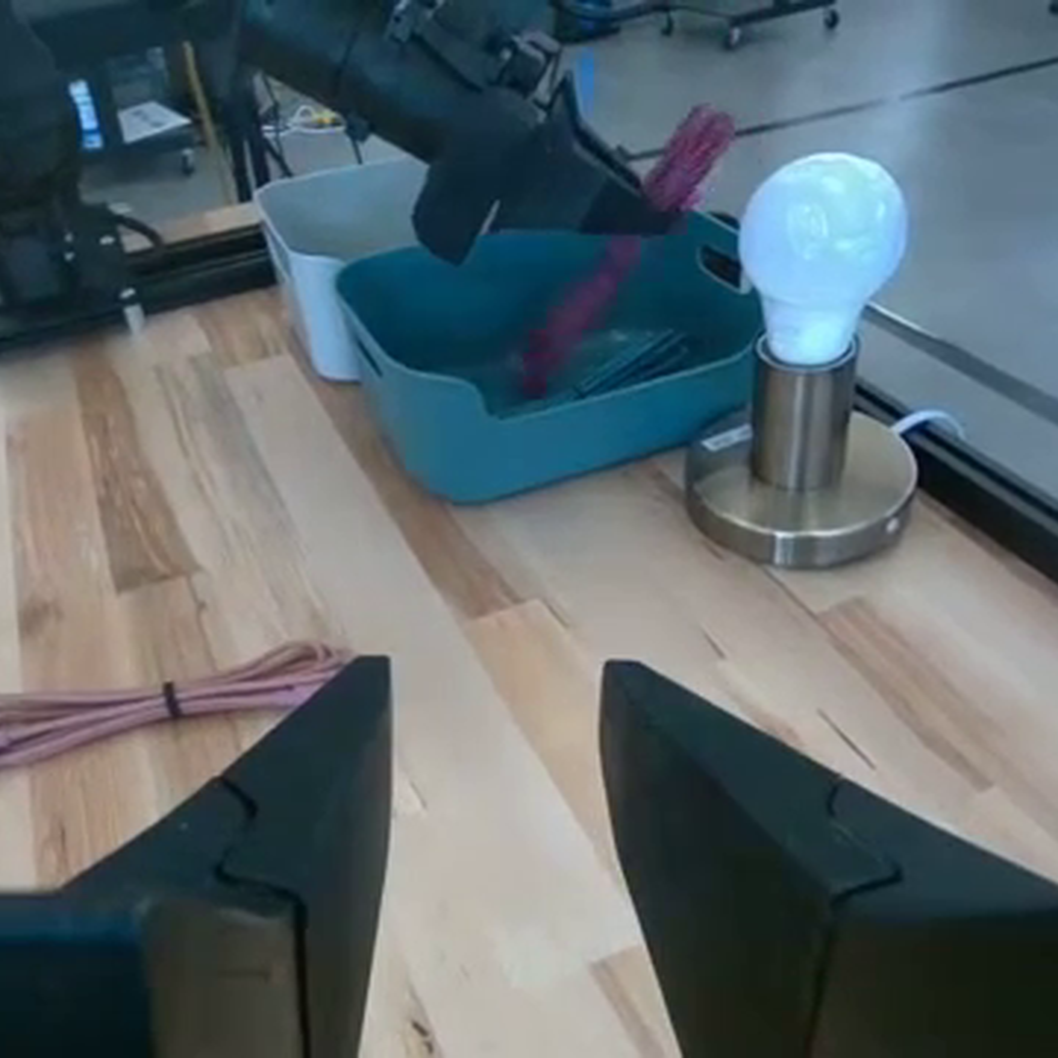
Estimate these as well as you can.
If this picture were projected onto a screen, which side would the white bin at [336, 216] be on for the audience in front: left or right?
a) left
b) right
a)
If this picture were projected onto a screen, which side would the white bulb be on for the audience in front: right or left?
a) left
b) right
b)
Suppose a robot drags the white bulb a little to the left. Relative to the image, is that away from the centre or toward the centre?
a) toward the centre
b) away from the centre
a)
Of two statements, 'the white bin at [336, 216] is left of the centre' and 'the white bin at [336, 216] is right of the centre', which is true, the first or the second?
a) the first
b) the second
a)
